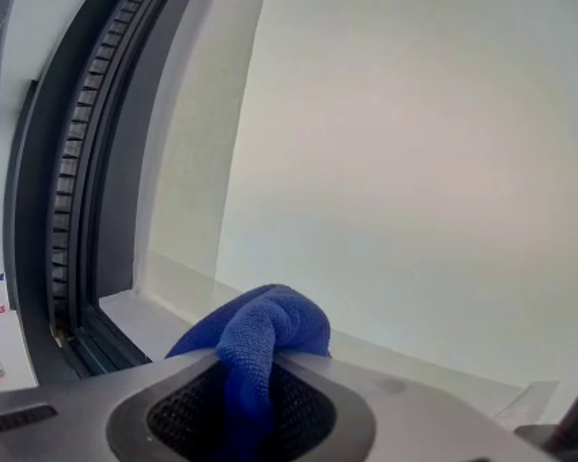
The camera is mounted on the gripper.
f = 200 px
Question: Looking at this photo, what's the depth of point (304,69) in m? Reply in plain English.
Answer: Point (304,69) sits about 0.130 meters away.

Question: Is the camera closer to point (139,244) than to point (312,296)? Write 1 for yes and 0 for no.
Answer: 0

Question: What's the camera's distance to point (116,325) in m? Reply in plain English.
Answer: It's roughly 0.111 meters from the lens.

Question: Where along the depth axis is point (87,366), counting from the camera in m? Reply in plain English.
Answer: The camera is 0.083 meters from point (87,366).

Question: camera to point (337,348) distance pls
[m] Reply in plain English.
Answer: I'd say 0.117 meters.

Question: How far is point (322,267) from where the picture was taken in m? Reply in plain English.
Answer: About 0.123 meters from the camera.

Question: How distant is point (139,244) from point (312,296) in m? Reply in plain English.
Answer: ~0.161 meters

Question: I'd like to know the distance between point (322,267) and point (116,325). [m] Reply in plain English.
Answer: About 0.159 meters, straight-line.

